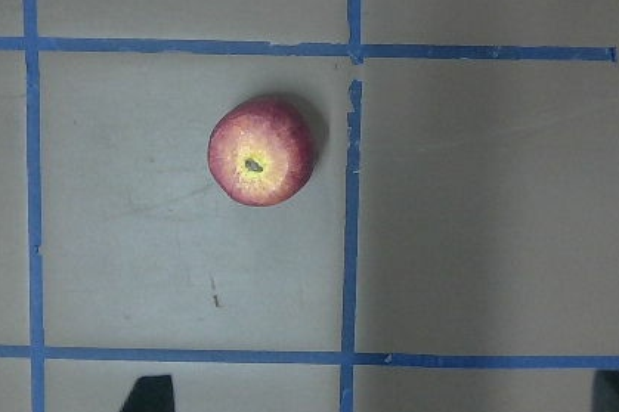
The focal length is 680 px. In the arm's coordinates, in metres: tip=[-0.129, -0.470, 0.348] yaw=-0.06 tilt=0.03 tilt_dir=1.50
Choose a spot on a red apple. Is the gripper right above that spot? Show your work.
Red apple: at (260, 149)
Going straight down, the gripper lands at: (346, 177)
Offset right in the image ≈ -0.057 m
Offset up in the image ≈ 0.029 m
Image right, in the arm's axes = (cos(yaw), sin(yaw)) = (cos(-0.06), sin(-0.06)) = (0.998, -0.060)
Image up, in the arm's axes = (-sin(yaw), cos(yaw)) = (0.060, 0.998)
Move = offset right · image right + offset up · image up = -0.057 · (0.998, -0.060) + 0.029 · (0.060, 0.998) = (-0.055, 0.032) m
Target = tip + move = (-0.129, -0.470) + (-0.055, 0.032) = (-0.184, -0.438) m
Distance to move = √((-0.055)² + 0.032²) = 0.064 m
Lined up (within 0.02 m)? 0.064 ≥ 0.02, so no
